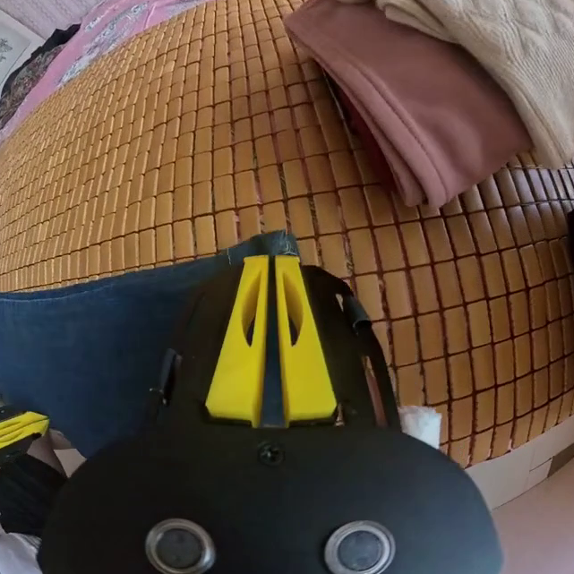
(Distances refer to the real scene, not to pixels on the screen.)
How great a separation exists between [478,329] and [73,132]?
611 millimetres

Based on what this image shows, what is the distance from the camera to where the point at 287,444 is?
5.0cm

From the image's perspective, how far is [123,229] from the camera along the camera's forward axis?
8.94 inches

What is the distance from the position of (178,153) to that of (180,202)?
0.205 ft

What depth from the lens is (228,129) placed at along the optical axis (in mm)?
218

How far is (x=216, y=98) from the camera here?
0.742ft

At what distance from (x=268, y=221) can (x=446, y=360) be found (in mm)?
180

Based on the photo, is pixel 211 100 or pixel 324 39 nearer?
pixel 324 39

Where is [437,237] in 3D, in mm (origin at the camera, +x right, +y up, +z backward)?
(119, 36, -176)

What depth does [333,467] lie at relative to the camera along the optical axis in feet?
0.15

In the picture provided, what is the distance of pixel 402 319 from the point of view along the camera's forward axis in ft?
0.58

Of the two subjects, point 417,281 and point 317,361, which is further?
point 417,281

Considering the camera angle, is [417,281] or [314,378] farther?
[417,281]

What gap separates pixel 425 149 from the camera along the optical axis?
0.11m

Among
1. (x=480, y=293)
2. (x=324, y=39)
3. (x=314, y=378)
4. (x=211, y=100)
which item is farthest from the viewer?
(x=211, y=100)

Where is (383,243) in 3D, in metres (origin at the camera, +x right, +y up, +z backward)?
(0.074, 0.032, -0.183)

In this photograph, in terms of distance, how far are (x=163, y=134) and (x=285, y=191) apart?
0.18 metres

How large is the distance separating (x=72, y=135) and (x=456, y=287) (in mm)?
578

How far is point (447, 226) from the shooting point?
6.88 inches

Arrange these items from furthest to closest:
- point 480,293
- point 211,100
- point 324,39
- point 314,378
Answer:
point 211,100 → point 480,293 → point 324,39 → point 314,378

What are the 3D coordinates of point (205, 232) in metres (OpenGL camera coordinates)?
(-0.071, 0.047, -0.208)

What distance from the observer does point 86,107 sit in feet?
0.94
